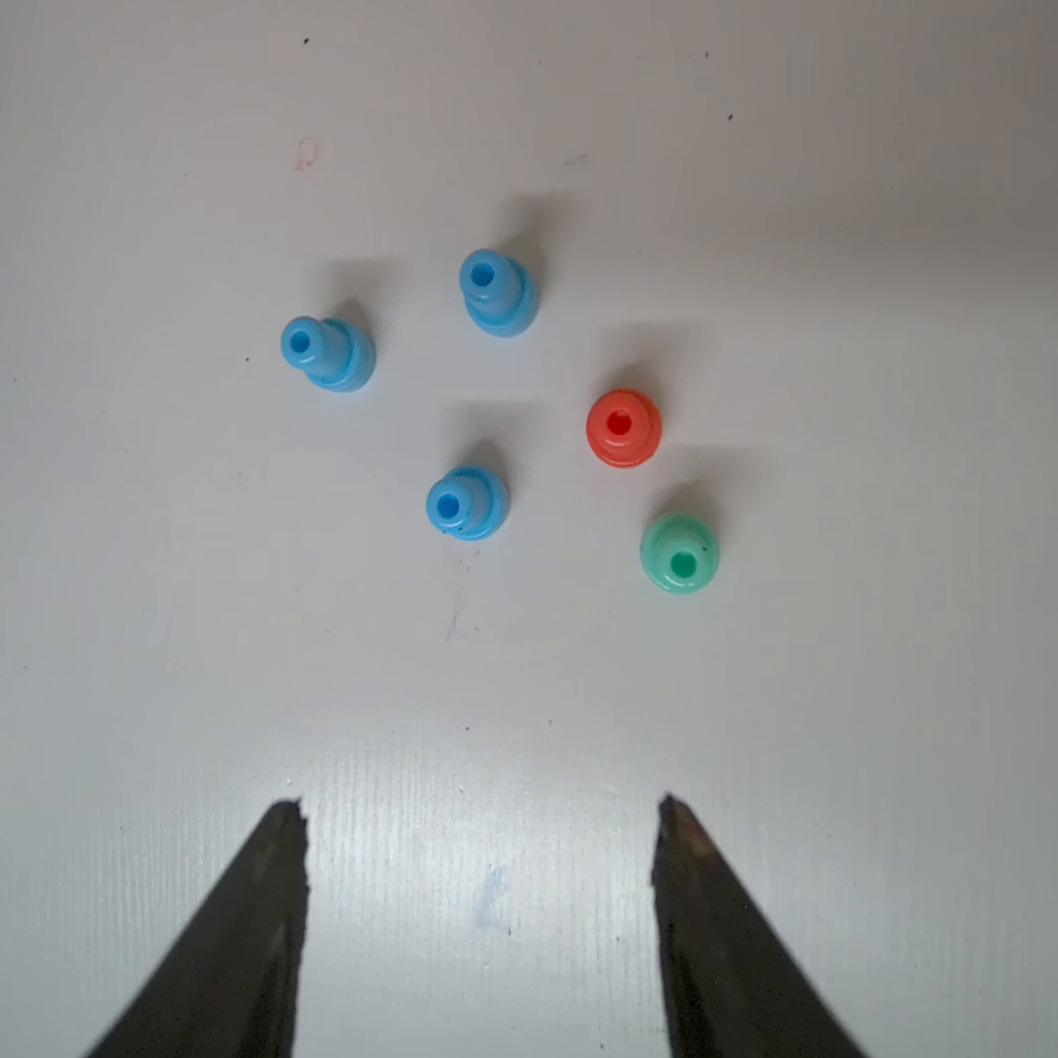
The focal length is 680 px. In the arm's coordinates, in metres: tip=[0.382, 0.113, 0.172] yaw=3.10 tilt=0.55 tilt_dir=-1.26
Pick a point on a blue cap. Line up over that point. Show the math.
Blue cap: at (499, 292)
Spot straight below the gripper: (573, 634)
Error right in the image ≈ -0.022 m
Error up in the image ≈ 0.111 m
Image right, in the arm's axes = (cos(yaw), sin(yaw)) = (cos(3.10), sin(3.10)) = (-0.999, 0.042)
Image up, in the arm's axes = (-sin(yaw), cos(yaw)) = (-0.042, -0.999)
Move = error right × image right + error up × image up = -0.022 × (-0.999, 0.042) + 0.111 × (-0.042, -0.999) = (0.017, -0.112) m
New position = tip + move = (0.382, 0.113) + (0.017, -0.112) = (0.399, 0.001) m
Distance to move = √(0.017² + (-0.112)²) = 0.113 m
Lined up already (within 0.02 m)? 0.113 ≥ 0.02, so no
